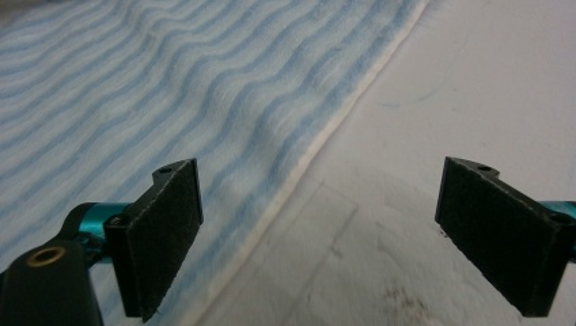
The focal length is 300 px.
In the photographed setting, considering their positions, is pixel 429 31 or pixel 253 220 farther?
pixel 429 31

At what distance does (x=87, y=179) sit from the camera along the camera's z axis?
145 mm

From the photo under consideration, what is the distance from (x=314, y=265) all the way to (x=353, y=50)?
5.42 inches

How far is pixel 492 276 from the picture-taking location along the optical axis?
0.251 ft

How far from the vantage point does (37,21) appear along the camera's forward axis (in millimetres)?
224

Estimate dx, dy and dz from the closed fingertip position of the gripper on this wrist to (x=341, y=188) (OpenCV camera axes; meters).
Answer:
(0.016, 0.005, 0.026)

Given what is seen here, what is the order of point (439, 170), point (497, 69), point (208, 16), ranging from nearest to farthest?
point (439, 170), point (497, 69), point (208, 16)

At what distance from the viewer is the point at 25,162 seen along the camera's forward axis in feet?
0.500

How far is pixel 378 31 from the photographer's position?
0.200 m

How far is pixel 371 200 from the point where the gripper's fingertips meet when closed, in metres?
0.038

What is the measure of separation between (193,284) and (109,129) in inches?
3.98

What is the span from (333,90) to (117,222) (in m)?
0.137

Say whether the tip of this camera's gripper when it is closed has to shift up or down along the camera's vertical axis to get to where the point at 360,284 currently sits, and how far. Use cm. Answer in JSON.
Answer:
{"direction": "down", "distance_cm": 4.1}

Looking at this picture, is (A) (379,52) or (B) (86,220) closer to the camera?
(B) (86,220)

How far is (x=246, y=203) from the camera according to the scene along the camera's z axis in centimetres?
13.6

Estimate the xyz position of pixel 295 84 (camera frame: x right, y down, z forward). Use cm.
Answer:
(0.5, -4.6, 17.6)

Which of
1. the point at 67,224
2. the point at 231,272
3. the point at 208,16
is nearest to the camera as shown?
the point at 67,224

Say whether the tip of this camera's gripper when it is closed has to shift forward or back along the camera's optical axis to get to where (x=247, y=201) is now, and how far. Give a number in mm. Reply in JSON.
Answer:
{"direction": "forward", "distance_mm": 24}

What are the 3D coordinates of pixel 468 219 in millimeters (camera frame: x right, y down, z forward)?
(52, 16, 85)

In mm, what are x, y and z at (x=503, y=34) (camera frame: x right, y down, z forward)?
(142, -84, 193)

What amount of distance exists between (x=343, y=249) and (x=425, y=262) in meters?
0.033

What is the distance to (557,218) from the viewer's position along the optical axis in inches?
2.45

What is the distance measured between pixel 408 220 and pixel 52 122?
19.6 centimetres

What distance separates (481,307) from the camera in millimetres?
108

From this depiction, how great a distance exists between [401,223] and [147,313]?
10.1 centimetres

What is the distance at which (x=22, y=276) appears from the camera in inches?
2.04

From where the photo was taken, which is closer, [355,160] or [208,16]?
[355,160]
